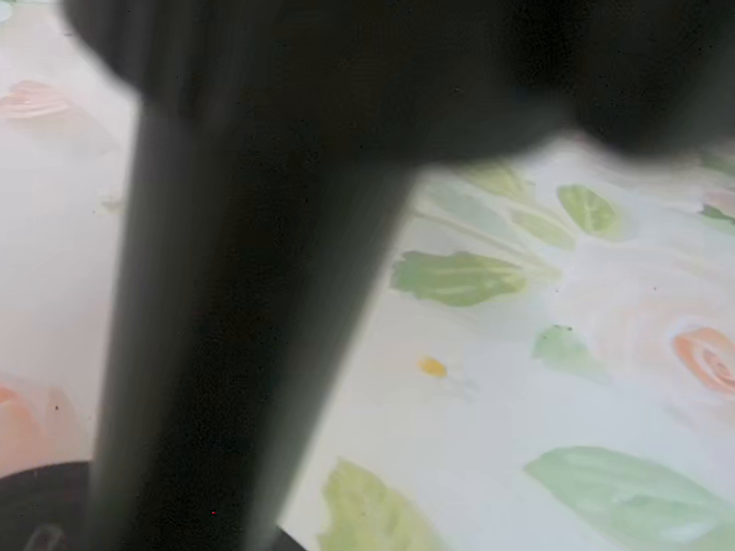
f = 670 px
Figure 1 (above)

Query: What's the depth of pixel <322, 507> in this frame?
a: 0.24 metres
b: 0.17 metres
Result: b
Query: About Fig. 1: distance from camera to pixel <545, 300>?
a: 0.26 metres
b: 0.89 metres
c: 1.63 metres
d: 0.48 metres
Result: a
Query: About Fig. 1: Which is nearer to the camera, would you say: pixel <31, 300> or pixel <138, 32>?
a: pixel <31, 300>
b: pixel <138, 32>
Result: b
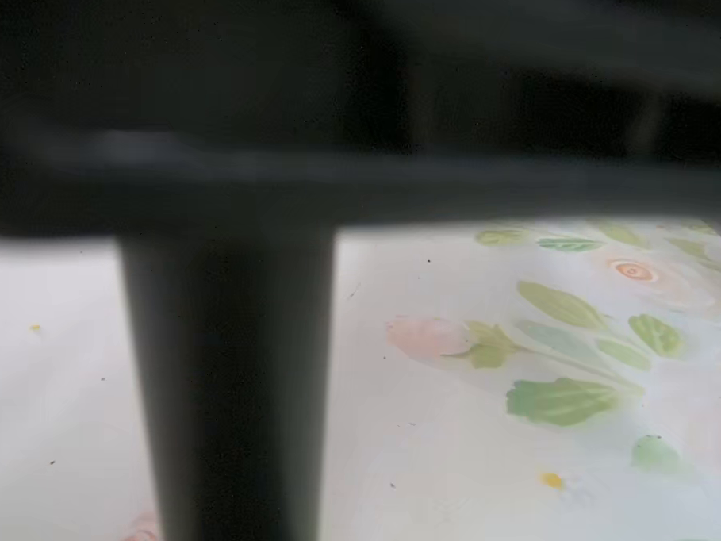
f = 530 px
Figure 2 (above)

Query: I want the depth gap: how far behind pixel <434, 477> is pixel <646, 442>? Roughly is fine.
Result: 0.03 metres
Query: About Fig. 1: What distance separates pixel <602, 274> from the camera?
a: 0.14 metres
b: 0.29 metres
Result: b
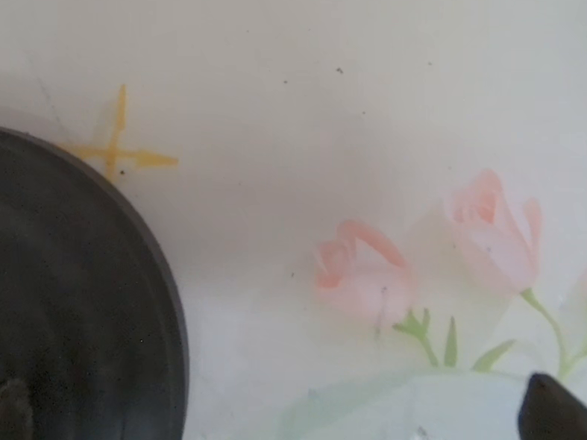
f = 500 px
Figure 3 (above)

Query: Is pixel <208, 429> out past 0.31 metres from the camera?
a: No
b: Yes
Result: a
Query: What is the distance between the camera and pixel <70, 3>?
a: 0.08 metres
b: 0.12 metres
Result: b
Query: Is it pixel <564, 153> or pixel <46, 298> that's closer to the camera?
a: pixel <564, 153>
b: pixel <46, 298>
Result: b
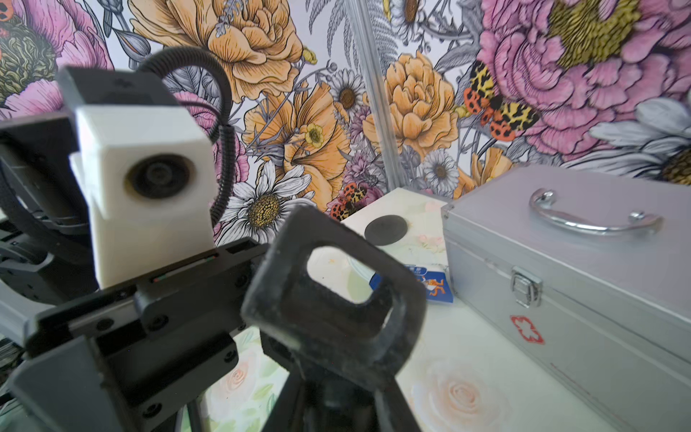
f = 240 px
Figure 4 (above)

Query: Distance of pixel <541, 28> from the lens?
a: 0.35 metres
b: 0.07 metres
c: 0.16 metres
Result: a
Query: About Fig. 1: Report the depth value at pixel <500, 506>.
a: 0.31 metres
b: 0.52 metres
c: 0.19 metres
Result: c
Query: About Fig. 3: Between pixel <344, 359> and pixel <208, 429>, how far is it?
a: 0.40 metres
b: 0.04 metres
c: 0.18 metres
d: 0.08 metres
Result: b
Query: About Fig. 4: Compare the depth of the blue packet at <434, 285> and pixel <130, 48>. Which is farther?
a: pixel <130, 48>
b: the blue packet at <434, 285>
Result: a
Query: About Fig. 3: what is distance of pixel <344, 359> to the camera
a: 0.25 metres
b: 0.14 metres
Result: b
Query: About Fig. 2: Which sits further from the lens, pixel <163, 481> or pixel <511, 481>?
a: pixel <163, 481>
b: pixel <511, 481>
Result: b
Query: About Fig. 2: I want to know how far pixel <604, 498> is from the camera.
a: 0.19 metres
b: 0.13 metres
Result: a
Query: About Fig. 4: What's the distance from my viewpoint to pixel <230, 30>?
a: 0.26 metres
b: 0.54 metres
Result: b
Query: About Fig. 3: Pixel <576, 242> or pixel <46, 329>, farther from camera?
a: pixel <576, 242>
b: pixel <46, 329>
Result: a
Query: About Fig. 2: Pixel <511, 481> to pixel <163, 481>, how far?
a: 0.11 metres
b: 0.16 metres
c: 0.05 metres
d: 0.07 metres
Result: b
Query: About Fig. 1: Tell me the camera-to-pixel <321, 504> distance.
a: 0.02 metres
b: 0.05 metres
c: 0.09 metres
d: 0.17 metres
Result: d
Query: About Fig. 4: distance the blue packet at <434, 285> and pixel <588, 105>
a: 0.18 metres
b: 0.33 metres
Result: b
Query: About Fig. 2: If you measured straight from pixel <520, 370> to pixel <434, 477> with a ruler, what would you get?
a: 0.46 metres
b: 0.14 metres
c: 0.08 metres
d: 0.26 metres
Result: c
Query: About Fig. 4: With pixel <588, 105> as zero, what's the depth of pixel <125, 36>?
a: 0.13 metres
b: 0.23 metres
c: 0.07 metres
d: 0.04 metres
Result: a
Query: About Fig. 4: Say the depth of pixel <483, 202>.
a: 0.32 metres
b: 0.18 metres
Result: a
